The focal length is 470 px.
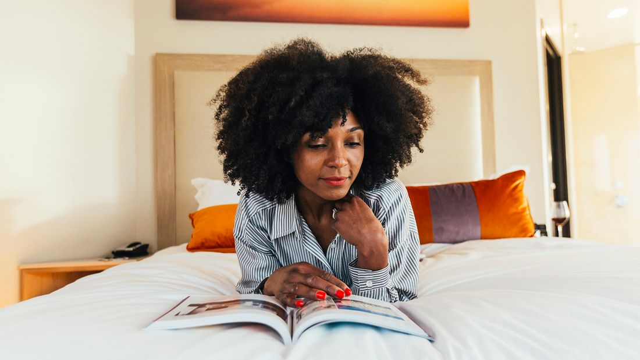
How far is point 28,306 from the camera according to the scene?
102 centimetres

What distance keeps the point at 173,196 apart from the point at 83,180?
1.75 ft

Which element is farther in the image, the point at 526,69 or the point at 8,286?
the point at 526,69

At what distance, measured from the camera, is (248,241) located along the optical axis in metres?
1.33

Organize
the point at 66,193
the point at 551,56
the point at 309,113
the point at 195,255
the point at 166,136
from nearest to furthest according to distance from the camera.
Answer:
the point at 309,113 < the point at 195,255 < the point at 66,193 < the point at 166,136 < the point at 551,56

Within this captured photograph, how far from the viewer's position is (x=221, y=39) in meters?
3.08

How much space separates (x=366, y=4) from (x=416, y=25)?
0.37 m

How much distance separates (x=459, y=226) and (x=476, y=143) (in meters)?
1.10

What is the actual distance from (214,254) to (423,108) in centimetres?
112

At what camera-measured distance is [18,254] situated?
2195 mm

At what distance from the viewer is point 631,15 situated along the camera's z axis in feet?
12.5

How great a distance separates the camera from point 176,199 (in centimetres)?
299

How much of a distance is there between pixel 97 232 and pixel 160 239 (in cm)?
38

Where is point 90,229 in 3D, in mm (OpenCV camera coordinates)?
(-1306, 280, 2689)

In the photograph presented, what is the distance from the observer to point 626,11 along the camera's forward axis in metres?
3.83

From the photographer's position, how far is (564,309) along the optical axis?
875 mm

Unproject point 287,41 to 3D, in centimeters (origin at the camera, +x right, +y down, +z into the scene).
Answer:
(-22, -92, 314)

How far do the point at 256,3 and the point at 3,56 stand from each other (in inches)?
60.6

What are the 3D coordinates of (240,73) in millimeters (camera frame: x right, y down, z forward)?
(-227, -303, 1349)

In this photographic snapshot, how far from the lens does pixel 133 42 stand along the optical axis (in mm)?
3037

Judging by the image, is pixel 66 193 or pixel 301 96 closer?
pixel 301 96

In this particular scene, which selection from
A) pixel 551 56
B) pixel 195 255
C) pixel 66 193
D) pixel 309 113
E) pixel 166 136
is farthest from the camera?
pixel 551 56

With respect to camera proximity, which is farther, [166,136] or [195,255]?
[166,136]
